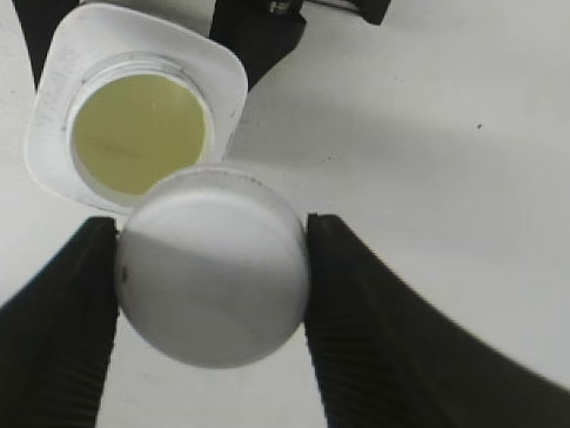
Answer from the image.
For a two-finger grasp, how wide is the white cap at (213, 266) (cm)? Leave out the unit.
3.7
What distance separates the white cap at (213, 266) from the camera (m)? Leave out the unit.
0.110
